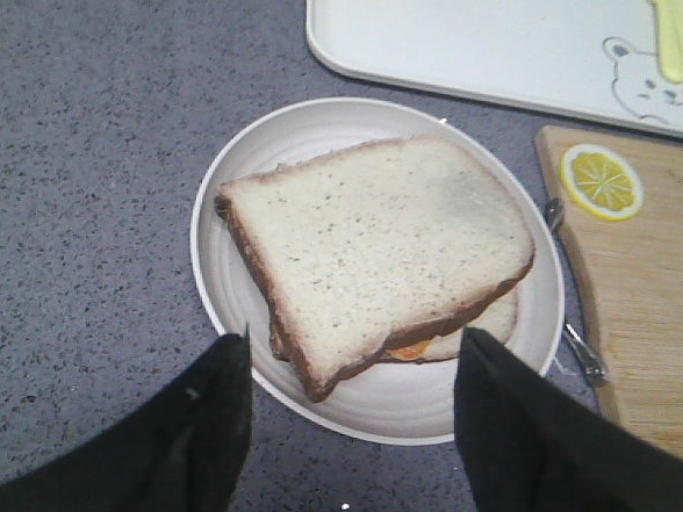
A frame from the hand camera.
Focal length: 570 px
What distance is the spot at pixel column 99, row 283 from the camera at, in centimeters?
27.4
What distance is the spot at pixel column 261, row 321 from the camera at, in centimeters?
28.2
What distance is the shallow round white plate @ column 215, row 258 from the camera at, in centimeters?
28.2
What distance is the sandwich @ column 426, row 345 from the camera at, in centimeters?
28.2
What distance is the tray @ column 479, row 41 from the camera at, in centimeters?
43.2
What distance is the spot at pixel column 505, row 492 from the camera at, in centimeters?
9.2
